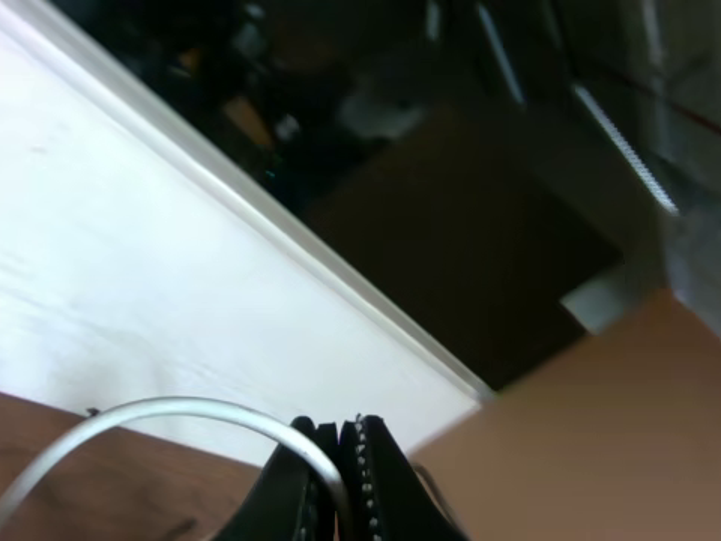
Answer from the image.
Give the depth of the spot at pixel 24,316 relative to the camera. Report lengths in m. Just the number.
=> 0.487
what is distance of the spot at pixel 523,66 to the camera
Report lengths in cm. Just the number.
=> 166.0
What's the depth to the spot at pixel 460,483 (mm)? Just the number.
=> 960
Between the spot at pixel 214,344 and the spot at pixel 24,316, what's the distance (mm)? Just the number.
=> 212
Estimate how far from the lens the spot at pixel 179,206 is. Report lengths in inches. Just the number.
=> 18.3
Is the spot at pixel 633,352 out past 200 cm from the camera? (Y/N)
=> N.
